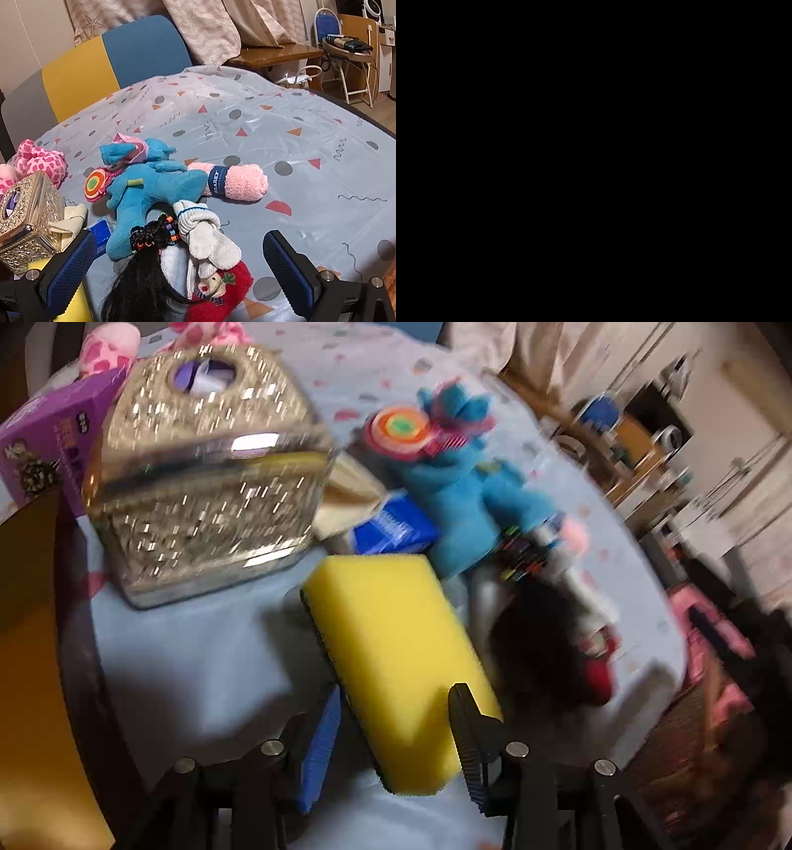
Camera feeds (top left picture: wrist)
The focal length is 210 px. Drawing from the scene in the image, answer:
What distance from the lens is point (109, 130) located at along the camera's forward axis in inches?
23.42

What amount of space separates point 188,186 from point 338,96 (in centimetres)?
169.5

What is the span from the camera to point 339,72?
1.195 meters

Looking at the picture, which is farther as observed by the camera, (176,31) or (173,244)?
(176,31)

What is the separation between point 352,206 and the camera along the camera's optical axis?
22.1 cm

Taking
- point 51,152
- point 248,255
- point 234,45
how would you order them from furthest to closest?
point 234,45, point 51,152, point 248,255

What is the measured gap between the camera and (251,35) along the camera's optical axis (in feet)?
3.157

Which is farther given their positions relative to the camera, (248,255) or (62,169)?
(62,169)

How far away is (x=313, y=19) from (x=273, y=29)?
70.3cm

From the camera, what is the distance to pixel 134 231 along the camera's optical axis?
23.2cm

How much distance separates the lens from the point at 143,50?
86.2 centimetres

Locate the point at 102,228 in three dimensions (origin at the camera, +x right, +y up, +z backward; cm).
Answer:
(-13.8, -9.9, -26.6)

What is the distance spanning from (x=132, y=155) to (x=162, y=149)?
0.062 m

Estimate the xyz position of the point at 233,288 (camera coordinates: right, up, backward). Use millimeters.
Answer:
(34, -115, -160)

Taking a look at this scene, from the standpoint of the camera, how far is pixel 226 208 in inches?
11.18

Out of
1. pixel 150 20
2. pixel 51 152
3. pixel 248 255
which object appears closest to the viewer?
pixel 248 255

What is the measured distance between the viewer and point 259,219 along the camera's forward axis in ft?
0.834

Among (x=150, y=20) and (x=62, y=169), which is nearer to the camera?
(x=62, y=169)

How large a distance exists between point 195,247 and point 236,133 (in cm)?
27.8

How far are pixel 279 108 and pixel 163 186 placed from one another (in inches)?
13.56

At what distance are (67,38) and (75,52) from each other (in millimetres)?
248

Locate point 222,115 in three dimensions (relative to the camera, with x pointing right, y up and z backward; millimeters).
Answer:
(56, 105, -466)

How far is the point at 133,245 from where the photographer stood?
212 mm
